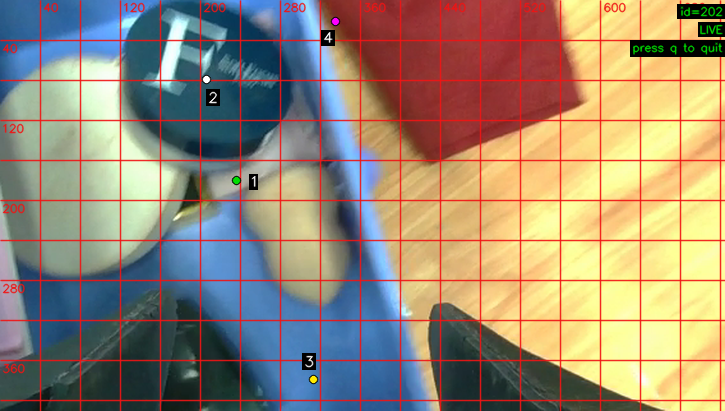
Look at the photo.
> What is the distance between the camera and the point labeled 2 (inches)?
Approximately 7.8 inches.
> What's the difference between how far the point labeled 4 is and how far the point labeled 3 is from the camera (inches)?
Approximately 4.2 inches.
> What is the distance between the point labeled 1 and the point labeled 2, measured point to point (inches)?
Around 1.7 inches, point to point.
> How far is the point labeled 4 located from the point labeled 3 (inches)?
8.3 inches
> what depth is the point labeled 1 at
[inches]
Close to 8.6 inches.
